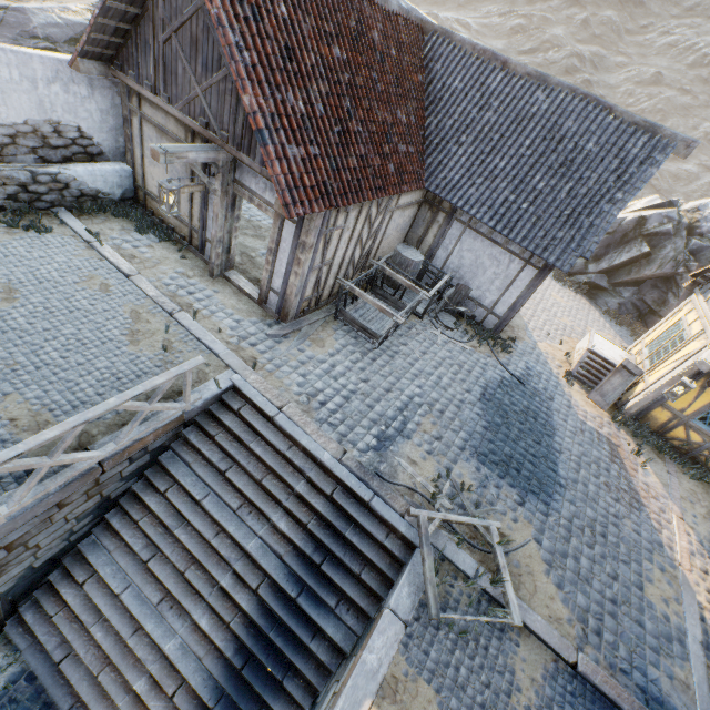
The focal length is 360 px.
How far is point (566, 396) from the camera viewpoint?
1032 centimetres

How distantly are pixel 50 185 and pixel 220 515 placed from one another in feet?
27.3

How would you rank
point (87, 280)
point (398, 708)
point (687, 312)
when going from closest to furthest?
point (398, 708), point (87, 280), point (687, 312)

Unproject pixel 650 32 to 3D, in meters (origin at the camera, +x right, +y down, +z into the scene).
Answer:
(53.46, -58.27, 64.19)

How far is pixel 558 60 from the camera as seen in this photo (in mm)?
53531

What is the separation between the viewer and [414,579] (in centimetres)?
543

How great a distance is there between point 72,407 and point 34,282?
125 inches

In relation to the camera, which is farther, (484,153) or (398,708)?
(484,153)

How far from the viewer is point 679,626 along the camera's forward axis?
20.9ft

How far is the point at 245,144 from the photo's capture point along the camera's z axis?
21.1 feet

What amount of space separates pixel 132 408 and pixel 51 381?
1.97 m

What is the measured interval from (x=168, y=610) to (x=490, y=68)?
46.3 feet

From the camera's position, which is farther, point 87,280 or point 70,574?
point 87,280

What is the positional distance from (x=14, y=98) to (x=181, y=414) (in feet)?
24.4

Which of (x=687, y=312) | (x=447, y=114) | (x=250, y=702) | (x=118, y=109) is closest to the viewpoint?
(x=250, y=702)

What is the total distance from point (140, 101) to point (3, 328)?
220 inches

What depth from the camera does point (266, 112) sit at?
17.9 feet

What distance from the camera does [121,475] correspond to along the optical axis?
585 centimetres

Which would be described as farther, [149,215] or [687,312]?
[687,312]

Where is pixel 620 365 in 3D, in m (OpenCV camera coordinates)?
(8.22, 0.33, 10.98)

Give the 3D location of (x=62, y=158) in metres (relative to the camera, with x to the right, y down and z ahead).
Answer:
(-6.84, -4.61, 8.31)

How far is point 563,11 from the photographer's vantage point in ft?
205

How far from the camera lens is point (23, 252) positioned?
727 centimetres
